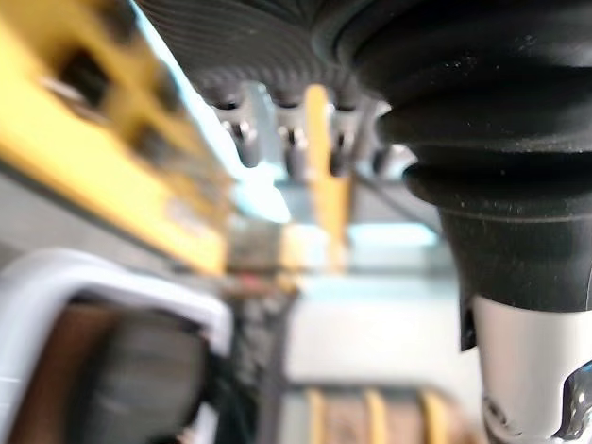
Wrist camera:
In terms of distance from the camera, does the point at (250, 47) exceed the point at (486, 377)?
nope
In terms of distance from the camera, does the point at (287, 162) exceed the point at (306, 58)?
yep
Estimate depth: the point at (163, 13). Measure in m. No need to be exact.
0.08
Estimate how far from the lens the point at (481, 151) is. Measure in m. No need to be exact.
0.08
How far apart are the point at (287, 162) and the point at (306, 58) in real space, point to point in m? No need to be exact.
0.07
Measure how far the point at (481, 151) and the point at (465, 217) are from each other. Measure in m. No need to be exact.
0.02
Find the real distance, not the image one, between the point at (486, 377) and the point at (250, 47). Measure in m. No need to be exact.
0.19
